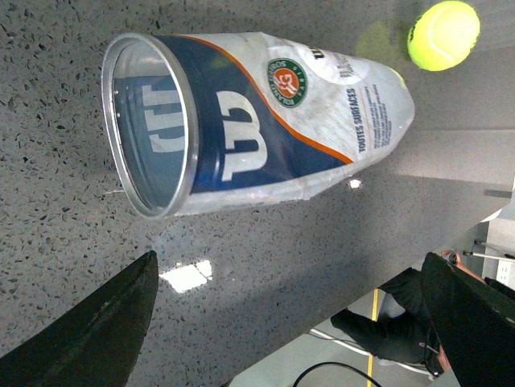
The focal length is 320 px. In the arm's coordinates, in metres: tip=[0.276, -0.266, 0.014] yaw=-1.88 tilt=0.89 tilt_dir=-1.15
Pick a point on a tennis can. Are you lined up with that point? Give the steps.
Tennis can: at (257, 121)
Going straight down, the gripper lands at: (139, 236)
Gap right in the image ≈ 0.012 m
Gap up in the image ≈ 0.053 m
Image right, in the arm's axes = (cos(yaw), sin(yaw)) = (cos(-1.88), sin(-1.88)) = (-0.304, -0.953)
Image up, in the arm's axes = (-sin(yaw), cos(yaw)) = (0.953, -0.304)
Move = gap right × image right + gap up × image up = 0.012 × (-0.304, -0.953) + 0.053 × (0.953, -0.304) = (0.047, -0.028) m
Goal = tip + move = (0.276, -0.266) + (0.047, -0.028) = (0.323, -0.294) m
Length of the move = √(0.047² + (-0.028)²) = 0.055 m
Lined up (within 0.02 m)? 0.055 ≥ 0.02, so no
